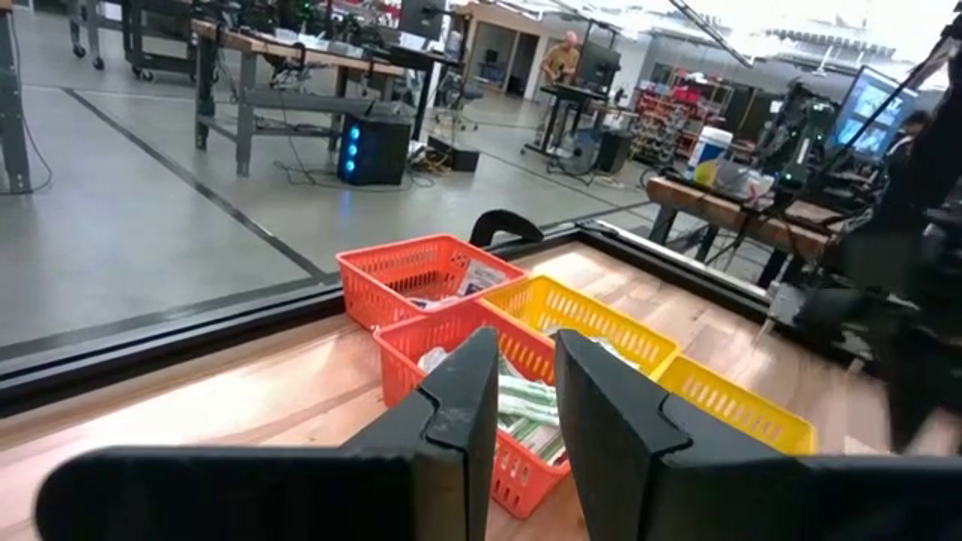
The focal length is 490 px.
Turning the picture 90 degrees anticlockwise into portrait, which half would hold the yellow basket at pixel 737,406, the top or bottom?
top
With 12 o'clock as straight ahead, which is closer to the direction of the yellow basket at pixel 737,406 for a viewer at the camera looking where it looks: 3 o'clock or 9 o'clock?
3 o'clock
